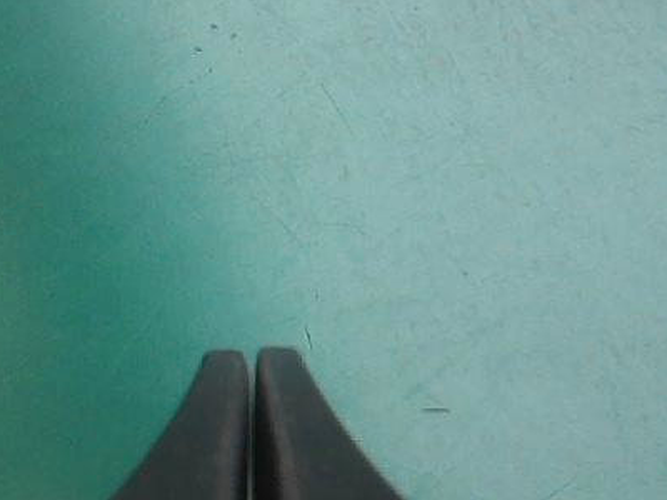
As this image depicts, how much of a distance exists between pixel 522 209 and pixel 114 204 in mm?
161

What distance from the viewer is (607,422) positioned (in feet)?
0.968

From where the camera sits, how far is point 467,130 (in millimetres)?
336

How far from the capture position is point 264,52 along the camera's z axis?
35.4cm

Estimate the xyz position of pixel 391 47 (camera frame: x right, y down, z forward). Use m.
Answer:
(0.025, -0.087, 0.352)

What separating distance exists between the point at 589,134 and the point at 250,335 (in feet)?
0.504

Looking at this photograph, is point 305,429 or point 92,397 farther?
point 92,397

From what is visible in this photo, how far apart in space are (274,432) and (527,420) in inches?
8.59

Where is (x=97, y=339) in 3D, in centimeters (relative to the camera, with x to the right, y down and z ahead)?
(-9.0, 3.4, 31.1)

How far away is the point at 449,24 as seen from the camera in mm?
355

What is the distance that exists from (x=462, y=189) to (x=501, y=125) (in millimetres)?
32

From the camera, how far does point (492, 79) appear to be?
1.129ft

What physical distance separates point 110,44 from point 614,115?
21.4 cm

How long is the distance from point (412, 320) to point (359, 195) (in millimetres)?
54

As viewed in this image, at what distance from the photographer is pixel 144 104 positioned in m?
0.347

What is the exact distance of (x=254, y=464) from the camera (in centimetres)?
10.4

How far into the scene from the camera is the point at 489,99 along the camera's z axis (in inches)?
13.41

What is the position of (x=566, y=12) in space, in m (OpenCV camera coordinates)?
(0.097, -0.100, 0.354)

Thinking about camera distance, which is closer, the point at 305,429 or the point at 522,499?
the point at 305,429

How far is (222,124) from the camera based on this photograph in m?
0.342

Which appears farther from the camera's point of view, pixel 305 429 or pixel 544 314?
pixel 544 314
